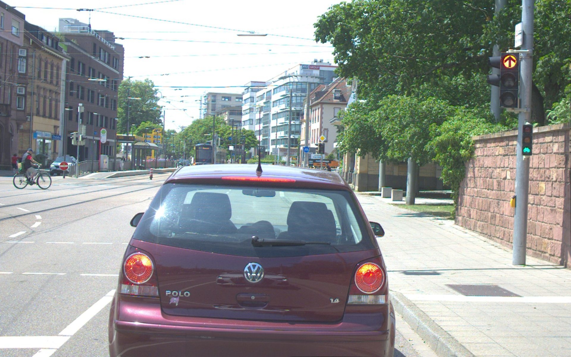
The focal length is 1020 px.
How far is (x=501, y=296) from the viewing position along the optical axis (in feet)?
37.5

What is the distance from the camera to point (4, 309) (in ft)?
32.1

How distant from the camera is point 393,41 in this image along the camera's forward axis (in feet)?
85.7

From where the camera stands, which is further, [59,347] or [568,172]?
[568,172]

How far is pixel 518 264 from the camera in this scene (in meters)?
15.7

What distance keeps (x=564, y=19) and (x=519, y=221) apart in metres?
6.62

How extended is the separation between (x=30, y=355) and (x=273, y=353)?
290cm

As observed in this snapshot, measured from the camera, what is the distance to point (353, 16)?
93.8 ft

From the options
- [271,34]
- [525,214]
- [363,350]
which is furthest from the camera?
[271,34]

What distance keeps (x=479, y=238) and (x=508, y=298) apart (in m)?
9.11

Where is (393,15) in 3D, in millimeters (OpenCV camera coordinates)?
(2760, -3976, 25539)

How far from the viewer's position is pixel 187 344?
5.31 meters

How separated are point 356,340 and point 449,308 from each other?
499 cm

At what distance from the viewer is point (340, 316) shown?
5418 mm

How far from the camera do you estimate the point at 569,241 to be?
15286 mm

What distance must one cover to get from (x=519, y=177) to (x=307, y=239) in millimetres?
13407

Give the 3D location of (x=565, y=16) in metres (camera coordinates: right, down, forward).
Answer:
(6.35, -3.54, 22.98)

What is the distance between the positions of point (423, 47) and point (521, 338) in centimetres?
1890

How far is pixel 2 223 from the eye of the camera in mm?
22187

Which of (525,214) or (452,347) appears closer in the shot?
(452,347)

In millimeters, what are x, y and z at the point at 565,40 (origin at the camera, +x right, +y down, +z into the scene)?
(6163, -2930, 22271)

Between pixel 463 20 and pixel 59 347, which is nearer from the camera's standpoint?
pixel 59 347

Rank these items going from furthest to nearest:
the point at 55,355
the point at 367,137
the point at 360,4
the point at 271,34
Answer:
the point at 271,34 → the point at 367,137 → the point at 360,4 → the point at 55,355
